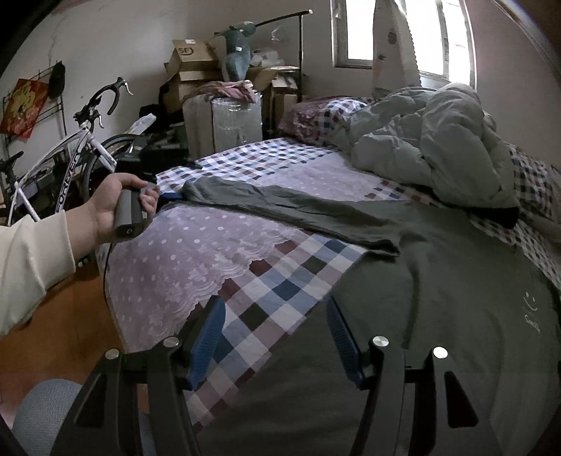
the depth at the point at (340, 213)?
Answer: 34.3 centimetres
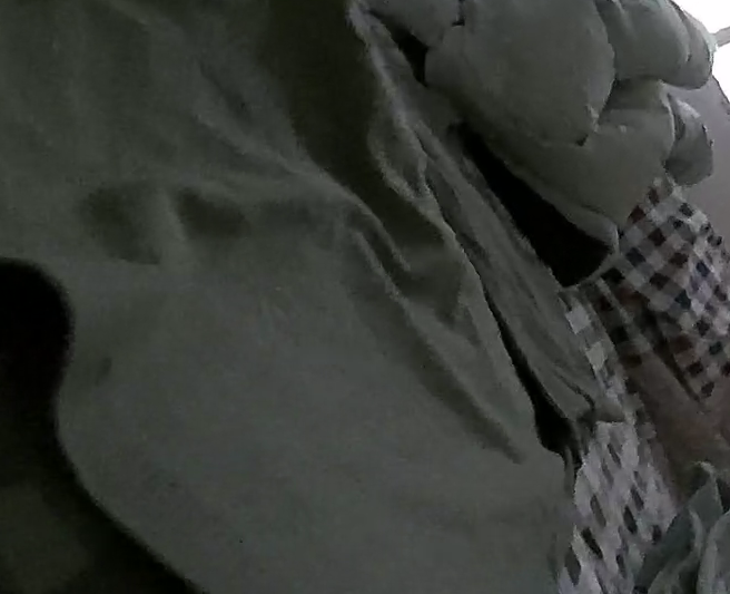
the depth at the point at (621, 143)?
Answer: 70.0 centimetres
